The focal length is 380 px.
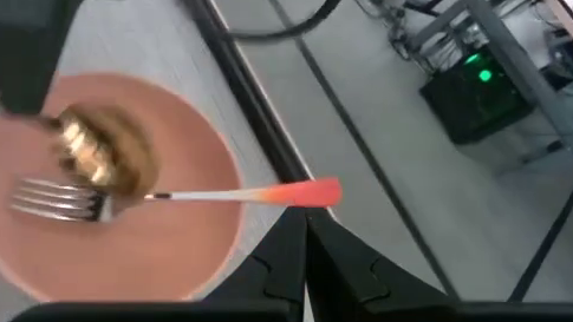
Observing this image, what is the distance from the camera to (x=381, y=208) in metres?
1.800

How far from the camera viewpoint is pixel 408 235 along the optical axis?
5.898ft

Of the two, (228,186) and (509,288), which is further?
(509,288)

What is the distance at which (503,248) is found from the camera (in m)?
2.134

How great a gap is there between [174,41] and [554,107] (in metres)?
3.059

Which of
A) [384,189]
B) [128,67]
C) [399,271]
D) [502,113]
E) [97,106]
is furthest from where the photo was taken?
[502,113]

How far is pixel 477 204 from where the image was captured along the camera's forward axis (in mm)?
2234

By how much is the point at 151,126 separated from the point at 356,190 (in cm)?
157.0

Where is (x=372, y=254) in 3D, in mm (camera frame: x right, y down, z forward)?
(17, 19, 78)

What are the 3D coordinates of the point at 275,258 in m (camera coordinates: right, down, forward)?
(-0.002, 0.019, 0.073)

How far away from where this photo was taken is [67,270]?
0.798ft

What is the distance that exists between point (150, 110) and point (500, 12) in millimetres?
3142

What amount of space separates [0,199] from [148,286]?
9.8 centimetres

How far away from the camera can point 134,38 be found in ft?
1.183

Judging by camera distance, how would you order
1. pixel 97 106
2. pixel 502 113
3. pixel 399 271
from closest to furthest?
pixel 399 271 < pixel 97 106 < pixel 502 113

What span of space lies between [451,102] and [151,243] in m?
2.816

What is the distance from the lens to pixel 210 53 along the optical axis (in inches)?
16.16

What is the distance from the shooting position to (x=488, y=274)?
1945 millimetres

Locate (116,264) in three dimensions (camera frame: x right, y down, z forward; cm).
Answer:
(-11.6, 7.1, 25.6)

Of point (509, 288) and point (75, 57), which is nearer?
point (75, 57)

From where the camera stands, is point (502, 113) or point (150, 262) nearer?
point (150, 262)

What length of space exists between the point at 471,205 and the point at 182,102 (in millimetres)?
2246

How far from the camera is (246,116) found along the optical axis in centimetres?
39.8
